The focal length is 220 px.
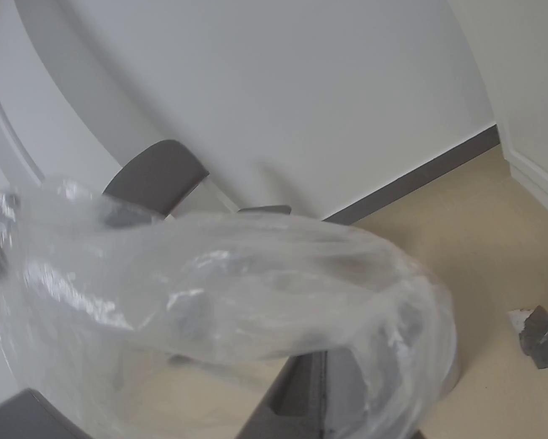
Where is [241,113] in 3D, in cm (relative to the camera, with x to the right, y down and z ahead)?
(-13.4, -39.7, 79.3)

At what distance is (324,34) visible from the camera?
552 mm

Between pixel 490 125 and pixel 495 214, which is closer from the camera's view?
pixel 495 214

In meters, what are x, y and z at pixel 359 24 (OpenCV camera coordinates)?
(0.229, -0.615, 0.500)

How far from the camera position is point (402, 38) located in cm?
48.1

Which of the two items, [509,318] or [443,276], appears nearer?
[509,318]

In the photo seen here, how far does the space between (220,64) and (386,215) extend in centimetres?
87.7

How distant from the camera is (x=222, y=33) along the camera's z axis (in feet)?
2.030

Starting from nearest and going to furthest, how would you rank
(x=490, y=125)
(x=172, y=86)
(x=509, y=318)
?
(x=509, y=318), (x=490, y=125), (x=172, y=86)

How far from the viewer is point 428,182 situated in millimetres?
749

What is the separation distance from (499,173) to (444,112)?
305 millimetres

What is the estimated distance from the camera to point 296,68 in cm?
64.4

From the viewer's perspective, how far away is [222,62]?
68.6 cm

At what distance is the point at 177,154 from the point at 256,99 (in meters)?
0.335

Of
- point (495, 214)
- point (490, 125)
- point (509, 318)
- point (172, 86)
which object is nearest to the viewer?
point (509, 318)

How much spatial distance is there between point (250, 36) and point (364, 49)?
1.260 ft

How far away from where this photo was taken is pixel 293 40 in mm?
588

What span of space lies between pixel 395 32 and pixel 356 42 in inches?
5.24

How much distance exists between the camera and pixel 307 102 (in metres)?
0.706

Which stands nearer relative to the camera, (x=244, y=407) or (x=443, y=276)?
(x=443, y=276)

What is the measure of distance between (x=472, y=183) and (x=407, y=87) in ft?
1.392

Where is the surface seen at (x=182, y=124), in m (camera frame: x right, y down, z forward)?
(-0.402, -0.392, 0.875)

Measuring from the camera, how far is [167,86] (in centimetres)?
78.3
